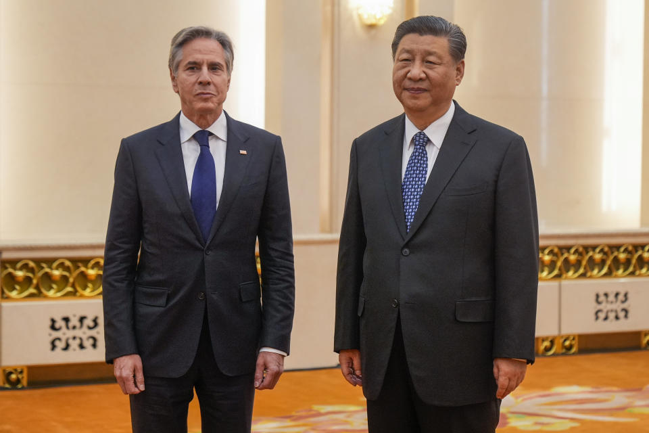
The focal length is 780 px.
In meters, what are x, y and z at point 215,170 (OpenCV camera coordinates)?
(-0.34, -0.14, 2.43)

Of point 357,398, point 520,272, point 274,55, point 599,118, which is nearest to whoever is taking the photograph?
point 520,272

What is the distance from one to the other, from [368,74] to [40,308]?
2.93 metres

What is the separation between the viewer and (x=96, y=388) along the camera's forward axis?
16.9 feet

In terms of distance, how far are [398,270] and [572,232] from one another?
4273 millimetres

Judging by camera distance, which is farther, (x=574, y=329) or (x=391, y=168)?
(x=574, y=329)

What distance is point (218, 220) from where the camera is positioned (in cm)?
237

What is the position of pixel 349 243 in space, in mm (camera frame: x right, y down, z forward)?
(79, 85, 2443)

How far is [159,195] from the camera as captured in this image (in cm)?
237

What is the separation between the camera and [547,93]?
6.93 meters

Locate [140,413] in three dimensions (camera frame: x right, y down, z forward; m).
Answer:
(-0.55, 0.59, 2.35)

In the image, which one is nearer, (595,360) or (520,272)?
(520,272)

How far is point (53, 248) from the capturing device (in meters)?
5.08

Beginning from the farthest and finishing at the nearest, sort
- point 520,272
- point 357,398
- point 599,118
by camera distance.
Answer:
point 599,118
point 357,398
point 520,272

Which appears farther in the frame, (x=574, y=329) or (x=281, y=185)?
(x=574, y=329)

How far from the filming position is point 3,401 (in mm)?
4820

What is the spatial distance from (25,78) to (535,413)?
13.7 feet

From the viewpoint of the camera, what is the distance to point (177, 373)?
232 cm

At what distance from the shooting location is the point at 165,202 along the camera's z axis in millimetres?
2363

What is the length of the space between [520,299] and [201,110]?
109cm

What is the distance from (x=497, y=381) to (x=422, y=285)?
1.11ft

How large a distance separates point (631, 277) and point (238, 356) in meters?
4.81

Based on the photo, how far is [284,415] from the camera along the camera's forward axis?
15.0ft
